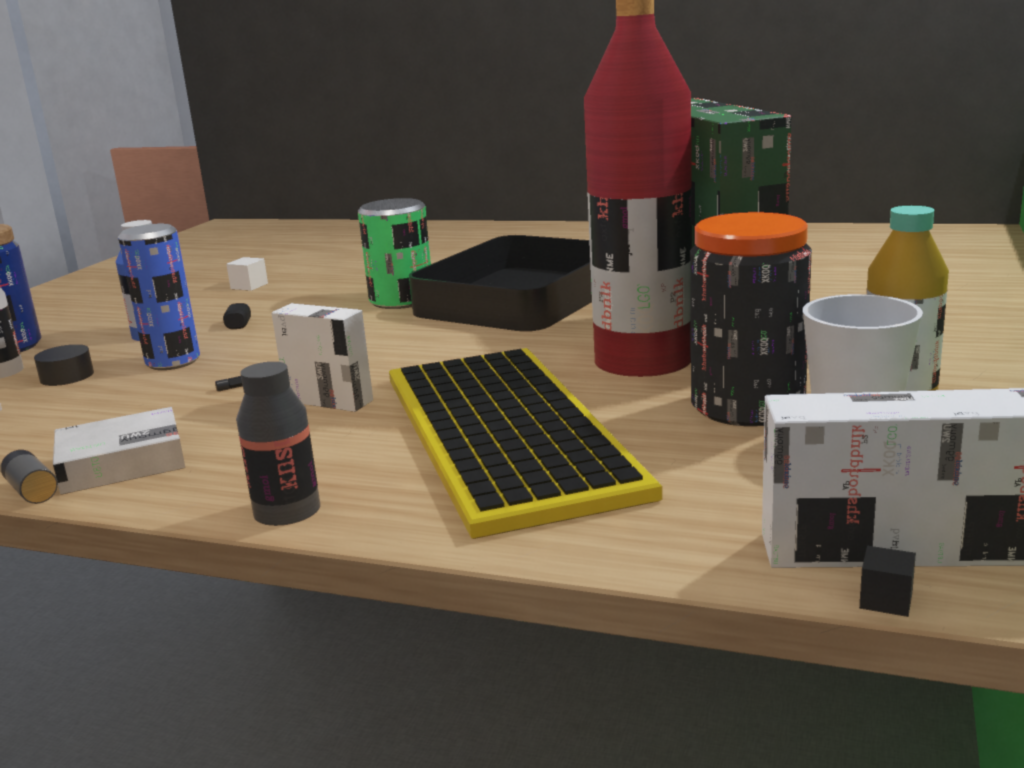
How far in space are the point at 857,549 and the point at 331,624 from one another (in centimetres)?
132.3

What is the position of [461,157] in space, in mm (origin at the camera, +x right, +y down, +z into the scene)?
(-75, -336, 1512)

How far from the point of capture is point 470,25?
1.436m

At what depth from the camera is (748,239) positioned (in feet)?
2.363

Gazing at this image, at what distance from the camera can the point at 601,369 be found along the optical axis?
910 mm

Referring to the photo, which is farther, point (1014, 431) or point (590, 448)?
point (590, 448)

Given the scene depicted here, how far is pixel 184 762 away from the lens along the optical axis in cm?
145.9

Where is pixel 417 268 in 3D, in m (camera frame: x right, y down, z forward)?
(-0.104, -0.127, 1.119)

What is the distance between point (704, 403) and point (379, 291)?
1.526ft

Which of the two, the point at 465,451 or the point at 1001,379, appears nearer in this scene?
the point at 465,451

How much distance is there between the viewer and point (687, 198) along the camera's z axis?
851 mm

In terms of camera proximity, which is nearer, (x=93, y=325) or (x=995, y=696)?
(x=93, y=325)

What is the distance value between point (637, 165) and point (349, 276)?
0.551 meters

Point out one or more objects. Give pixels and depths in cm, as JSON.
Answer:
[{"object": "keyboard", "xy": [517, 444], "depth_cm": 73.1}, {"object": "plug", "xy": [237, 316], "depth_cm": 109.2}]

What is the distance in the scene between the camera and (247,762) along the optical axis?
1.450 meters

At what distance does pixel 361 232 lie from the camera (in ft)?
3.667

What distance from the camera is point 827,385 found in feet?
2.342

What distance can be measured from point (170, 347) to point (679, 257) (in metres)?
0.488
